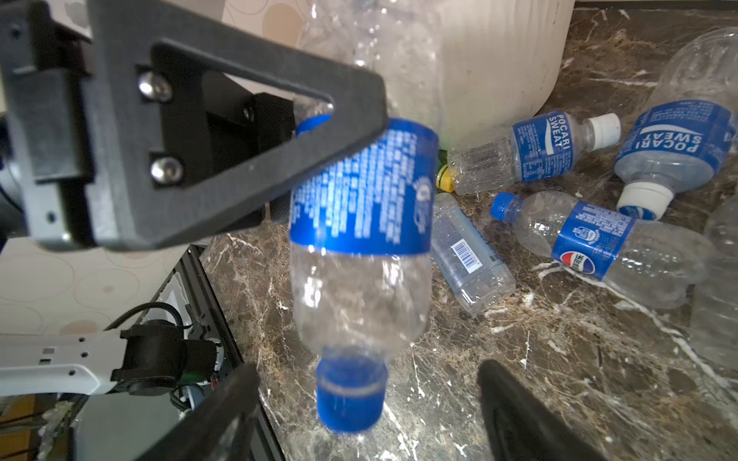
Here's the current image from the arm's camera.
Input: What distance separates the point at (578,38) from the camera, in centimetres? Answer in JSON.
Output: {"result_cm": 34.6}
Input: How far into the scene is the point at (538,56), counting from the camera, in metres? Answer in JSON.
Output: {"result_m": 0.261}
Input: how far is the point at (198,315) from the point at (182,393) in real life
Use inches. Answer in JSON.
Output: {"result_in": 5.1}
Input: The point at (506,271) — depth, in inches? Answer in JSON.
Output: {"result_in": 9.7}
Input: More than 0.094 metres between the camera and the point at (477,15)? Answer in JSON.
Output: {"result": true}
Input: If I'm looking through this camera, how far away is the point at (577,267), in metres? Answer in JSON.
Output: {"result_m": 0.236}
